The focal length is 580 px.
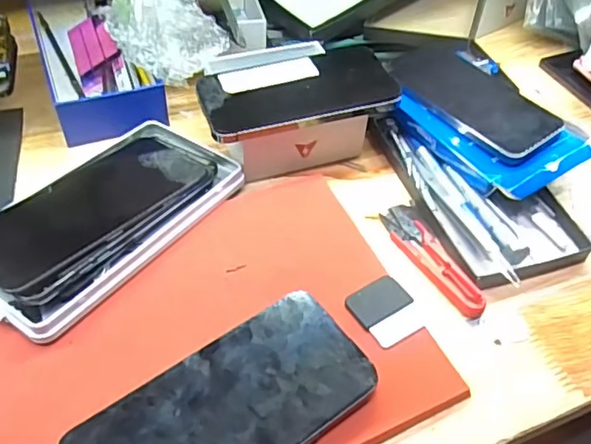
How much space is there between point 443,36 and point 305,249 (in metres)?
0.252

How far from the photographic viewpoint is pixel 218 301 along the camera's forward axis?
367 mm

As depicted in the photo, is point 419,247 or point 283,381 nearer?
point 283,381

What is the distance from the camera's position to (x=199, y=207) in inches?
16.00

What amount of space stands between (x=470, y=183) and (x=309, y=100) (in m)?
0.136

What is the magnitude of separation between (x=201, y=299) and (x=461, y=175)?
0.216 meters

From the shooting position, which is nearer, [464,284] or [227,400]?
[227,400]

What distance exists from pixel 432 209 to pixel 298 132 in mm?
114

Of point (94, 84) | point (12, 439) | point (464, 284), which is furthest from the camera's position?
point (94, 84)

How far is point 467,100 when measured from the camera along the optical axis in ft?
1.476

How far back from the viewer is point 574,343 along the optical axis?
14.21 inches

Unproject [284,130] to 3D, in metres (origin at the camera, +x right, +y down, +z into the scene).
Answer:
(-0.008, -0.066, 0.417)

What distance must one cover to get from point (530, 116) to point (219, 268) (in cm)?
26.5

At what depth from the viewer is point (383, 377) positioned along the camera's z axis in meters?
0.333

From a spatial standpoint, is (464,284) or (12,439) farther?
(464,284)

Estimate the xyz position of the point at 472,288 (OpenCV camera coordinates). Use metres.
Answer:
(0.117, 0.044, 0.375)

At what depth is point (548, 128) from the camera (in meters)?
0.435

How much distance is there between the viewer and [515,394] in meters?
0.340

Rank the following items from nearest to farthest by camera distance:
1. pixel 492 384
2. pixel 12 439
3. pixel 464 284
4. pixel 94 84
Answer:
pixel 12 439 < pixel 492 384 < pixel 464 284 < pixel 94 84

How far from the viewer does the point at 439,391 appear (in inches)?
13.08

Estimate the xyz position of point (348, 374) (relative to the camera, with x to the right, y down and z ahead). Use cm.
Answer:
(2.9, 8.4, 31.7)

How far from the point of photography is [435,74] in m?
0.476

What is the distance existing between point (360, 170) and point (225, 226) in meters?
0.122
